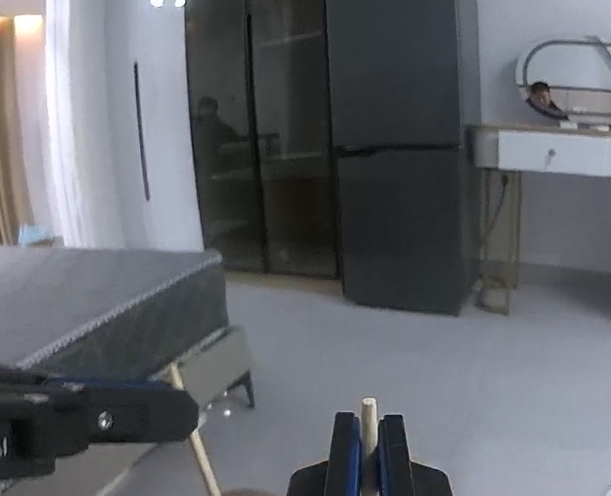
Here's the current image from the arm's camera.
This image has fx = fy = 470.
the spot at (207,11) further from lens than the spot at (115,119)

No.

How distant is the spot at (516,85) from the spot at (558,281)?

0.92 meters.

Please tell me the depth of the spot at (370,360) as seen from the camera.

1.46 meters.

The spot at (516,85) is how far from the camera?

1.82 meters.

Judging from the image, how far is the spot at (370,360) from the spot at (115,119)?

2.02 meters.

